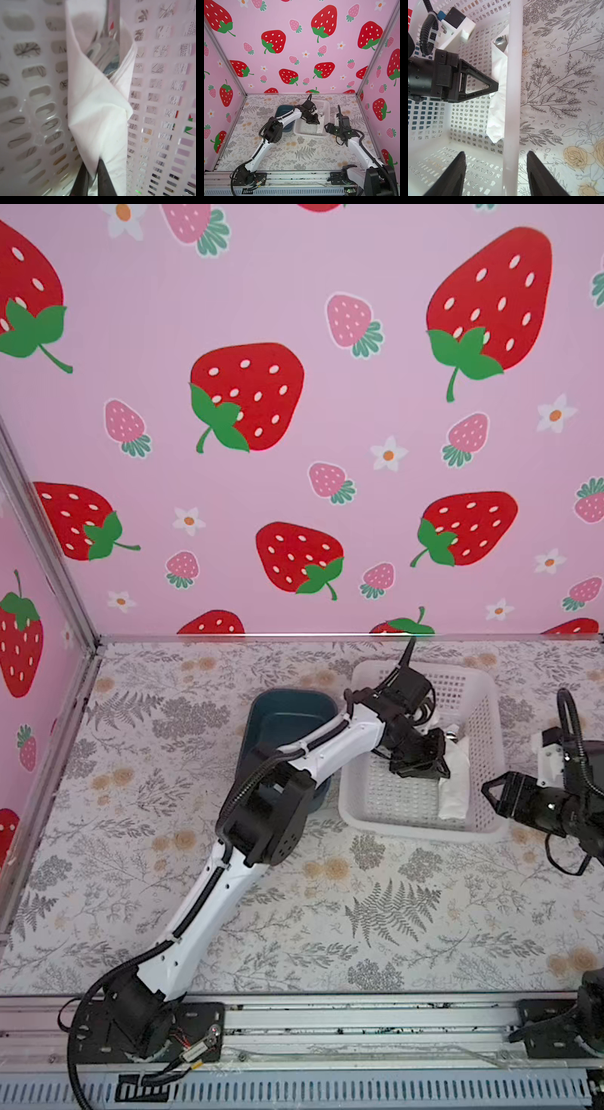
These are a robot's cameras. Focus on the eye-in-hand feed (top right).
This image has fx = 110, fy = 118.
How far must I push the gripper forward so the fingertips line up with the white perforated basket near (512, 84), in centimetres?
~4.2 centimetres
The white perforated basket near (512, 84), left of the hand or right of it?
Right
